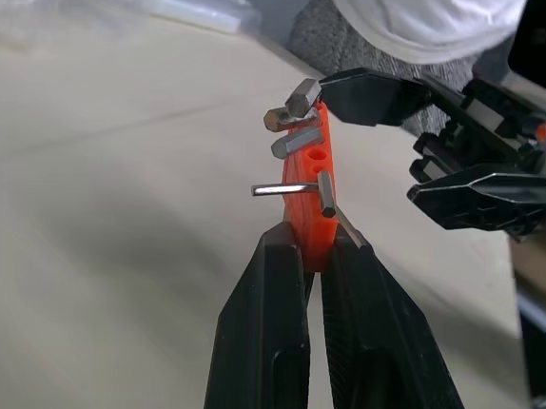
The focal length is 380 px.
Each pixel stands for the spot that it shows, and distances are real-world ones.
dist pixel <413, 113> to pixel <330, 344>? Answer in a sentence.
The distance is about 16.4cm.
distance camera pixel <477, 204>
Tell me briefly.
Maybe 13.2cm.
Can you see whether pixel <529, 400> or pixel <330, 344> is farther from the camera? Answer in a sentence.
Pixel <529, 400> is further.
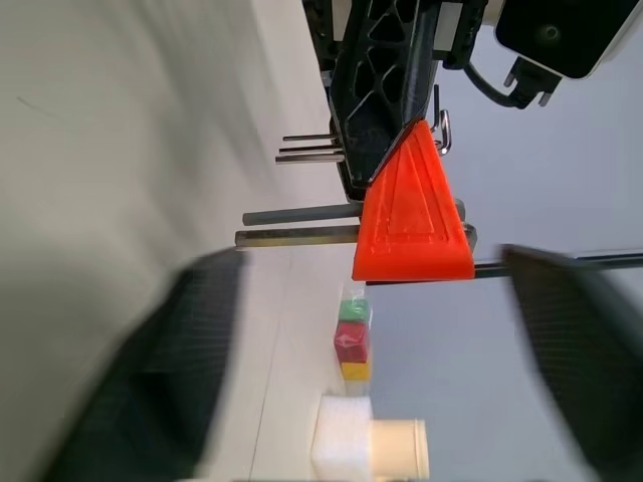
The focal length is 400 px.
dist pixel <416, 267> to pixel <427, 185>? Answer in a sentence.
The distance is about 2.3cm.
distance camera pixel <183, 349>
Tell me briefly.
Maybe 6.6cm.
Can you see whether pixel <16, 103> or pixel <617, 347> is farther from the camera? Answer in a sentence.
Pixel <16, 103> is further.
